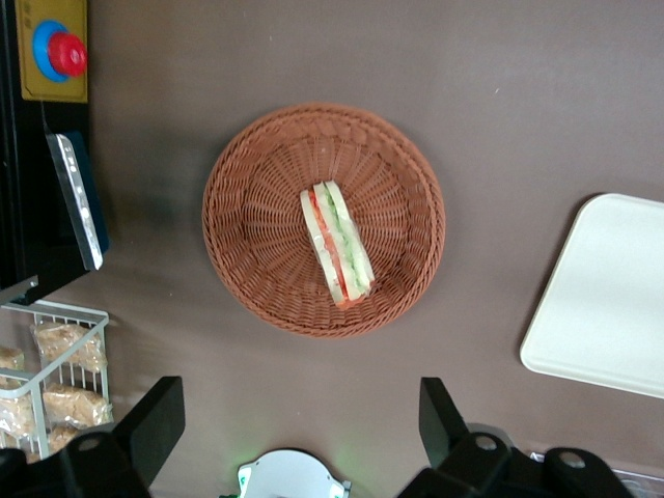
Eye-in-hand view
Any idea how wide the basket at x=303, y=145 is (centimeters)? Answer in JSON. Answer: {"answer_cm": 28.8}
